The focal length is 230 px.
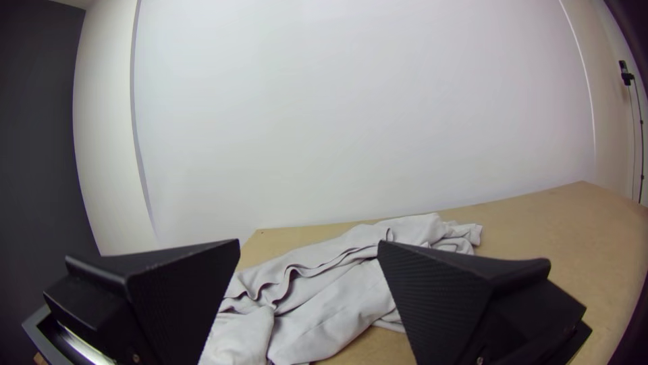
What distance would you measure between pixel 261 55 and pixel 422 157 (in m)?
0.46

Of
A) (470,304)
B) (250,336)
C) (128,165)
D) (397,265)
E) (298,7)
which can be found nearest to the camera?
(470,304)

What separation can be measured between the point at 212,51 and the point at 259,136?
27.1 cm

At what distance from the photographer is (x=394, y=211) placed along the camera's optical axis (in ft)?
1.81

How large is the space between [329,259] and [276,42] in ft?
1.61

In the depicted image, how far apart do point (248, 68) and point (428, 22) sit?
0.48m

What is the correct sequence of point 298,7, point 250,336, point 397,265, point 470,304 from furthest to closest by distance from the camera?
point 298,7, point 250,336, point 397,265, point 470,304

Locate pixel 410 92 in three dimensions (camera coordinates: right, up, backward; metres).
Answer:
(0.241, 0.223, -0.490)

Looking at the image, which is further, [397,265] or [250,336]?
[250,336]

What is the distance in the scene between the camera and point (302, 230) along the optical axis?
1.846ft

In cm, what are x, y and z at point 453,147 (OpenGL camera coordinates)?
(36.7, 9.6, -50.9)

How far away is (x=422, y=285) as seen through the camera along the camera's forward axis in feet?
0.22

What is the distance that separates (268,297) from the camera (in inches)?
10.55

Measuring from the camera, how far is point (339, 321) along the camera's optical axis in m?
0.20

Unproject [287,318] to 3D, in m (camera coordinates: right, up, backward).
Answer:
(-0.025, -0.155, -0.239)

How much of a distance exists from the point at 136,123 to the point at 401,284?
78.4 centimetres

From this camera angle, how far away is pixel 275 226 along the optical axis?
0.59 metres

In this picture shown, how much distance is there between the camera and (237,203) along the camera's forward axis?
582 mm

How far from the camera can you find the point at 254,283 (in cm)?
30.6

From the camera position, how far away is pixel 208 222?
602 millimetres

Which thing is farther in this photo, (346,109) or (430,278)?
(346,109)

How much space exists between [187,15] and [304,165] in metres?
0.58
